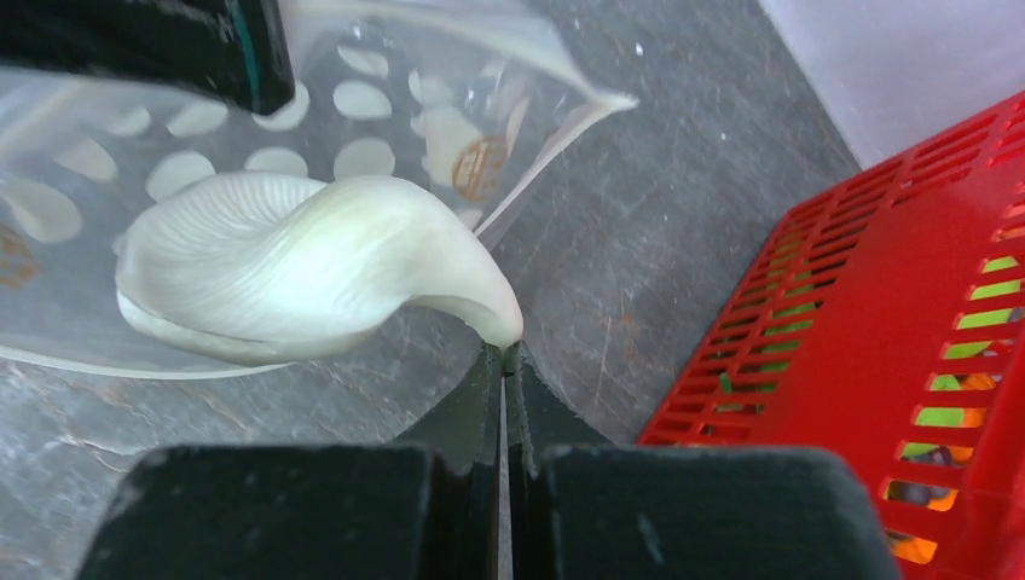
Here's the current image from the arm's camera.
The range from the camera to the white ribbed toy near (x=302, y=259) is 0.099 m.
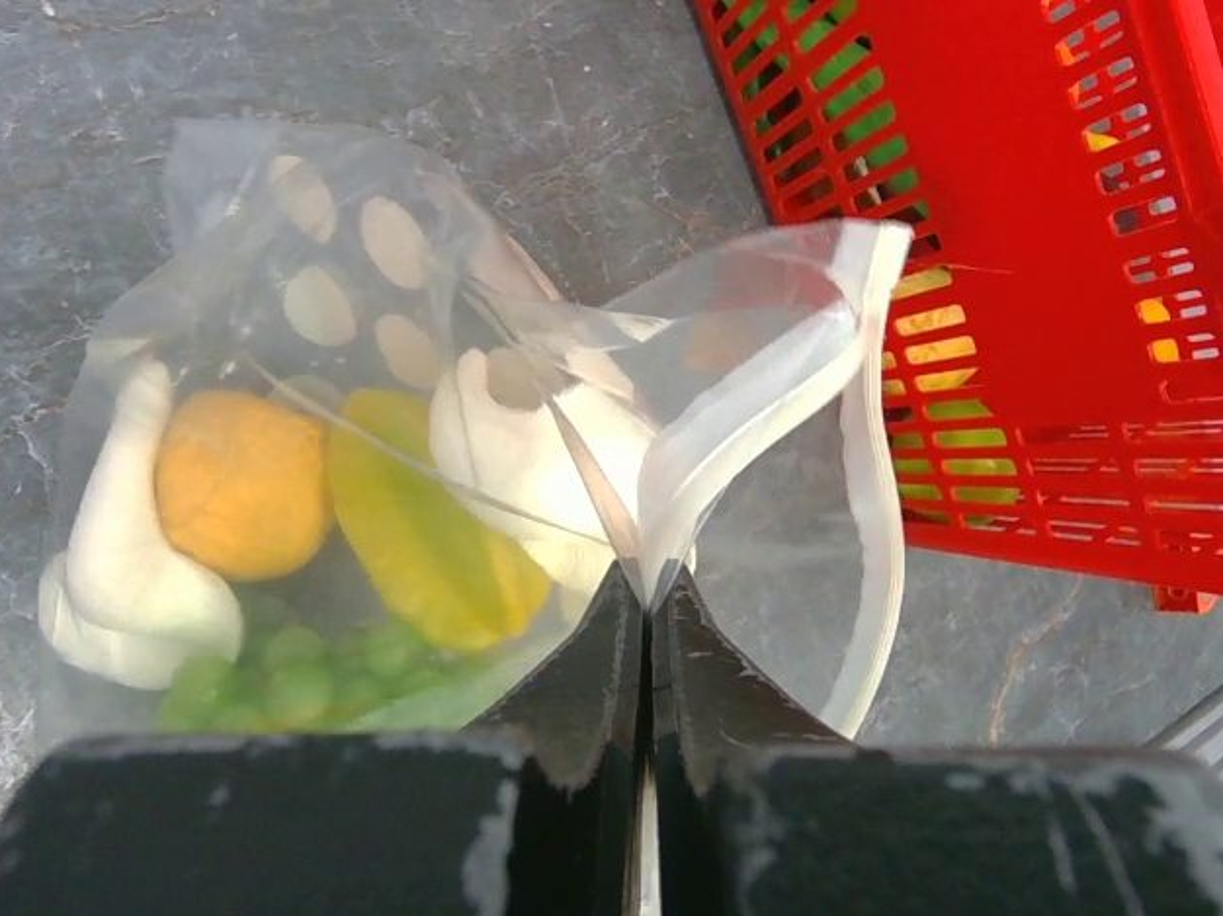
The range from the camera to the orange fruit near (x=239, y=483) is 0.288 m.
